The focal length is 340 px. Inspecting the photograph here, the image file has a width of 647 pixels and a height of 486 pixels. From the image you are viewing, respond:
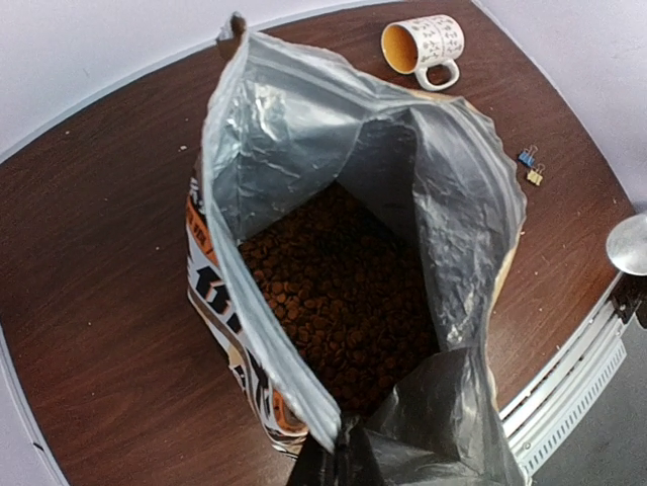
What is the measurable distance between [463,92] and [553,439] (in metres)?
0.588

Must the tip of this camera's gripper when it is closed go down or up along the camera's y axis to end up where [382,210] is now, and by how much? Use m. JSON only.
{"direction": "up", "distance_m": 0.105}

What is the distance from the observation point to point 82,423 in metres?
0.304

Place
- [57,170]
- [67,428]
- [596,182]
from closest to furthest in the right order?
[67,428] → [57,170] → [596,182]

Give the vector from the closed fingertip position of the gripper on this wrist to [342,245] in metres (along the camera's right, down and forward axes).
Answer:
(0.011, -0.063, 0.311)

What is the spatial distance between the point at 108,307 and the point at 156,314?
0.218 ft

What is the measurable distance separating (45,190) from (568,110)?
0.985 m

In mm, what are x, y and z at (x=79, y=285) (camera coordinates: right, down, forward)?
(-320, 40, 348)

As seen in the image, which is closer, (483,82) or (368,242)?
(368,242)

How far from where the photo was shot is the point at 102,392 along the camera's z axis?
0.321 meters

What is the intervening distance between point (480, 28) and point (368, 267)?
0.630 m

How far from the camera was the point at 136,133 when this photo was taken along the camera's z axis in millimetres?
412

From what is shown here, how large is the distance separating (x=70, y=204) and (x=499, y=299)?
0.610 metres

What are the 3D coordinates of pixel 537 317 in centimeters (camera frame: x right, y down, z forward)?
(30.1, 9.3, 43.2)

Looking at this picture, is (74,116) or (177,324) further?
(74,116)

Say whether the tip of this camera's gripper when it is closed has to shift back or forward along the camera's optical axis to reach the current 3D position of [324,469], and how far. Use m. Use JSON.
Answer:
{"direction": "back", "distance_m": 0.025}

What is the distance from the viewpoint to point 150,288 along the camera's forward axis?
36.4 cm

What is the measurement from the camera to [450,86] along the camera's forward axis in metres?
0.521

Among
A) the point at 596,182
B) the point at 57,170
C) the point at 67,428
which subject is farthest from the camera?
the point at 596,182

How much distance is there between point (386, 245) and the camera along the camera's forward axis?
16.20 inches

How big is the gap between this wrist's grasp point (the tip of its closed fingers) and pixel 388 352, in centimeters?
30.0

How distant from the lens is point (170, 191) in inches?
15.65

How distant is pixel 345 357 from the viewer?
37.1 centimetres

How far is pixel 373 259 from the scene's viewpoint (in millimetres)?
405

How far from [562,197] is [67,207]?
78.4 centimetres

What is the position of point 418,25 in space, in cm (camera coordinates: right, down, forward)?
(13.2, -35.1, 43.4)
